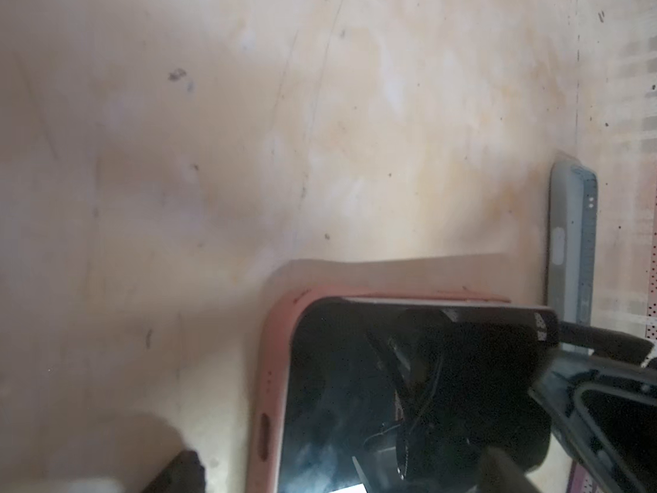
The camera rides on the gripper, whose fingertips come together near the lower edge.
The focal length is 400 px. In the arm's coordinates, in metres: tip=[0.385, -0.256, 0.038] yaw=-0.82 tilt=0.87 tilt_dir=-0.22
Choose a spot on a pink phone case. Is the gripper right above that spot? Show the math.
Pink phone case: at (267, 388)
Going straight down, the gripper lands at: (294, 453)
Error right in the image ≈ -0.004 m
Error up in the image ≈ 0.015 m
Image right, in the arm's axes = (cos(yaw), sin(yaw)) = (cos(-0.82), sin(-0.82)) = (0.682, -0.731)
Image up, in the arm's axes = (-sin(yaw), cos(yaw)) = (0.731, 0.682)
Move = error right × image right + error up × image up = -0.004 × (0.682, -0.731) + 0.015 × (0.731, 0.682) = (0.008, 0.013) m
Target = tip + move = (0.385, -0.256) + (0.008, 0.013) = (0.393, -0.243) m
Length of the move = √(0.008² + 0.013²) = 0.015 m
Lined up (within 0.02 m)? 0.015 < 0.02, so yes
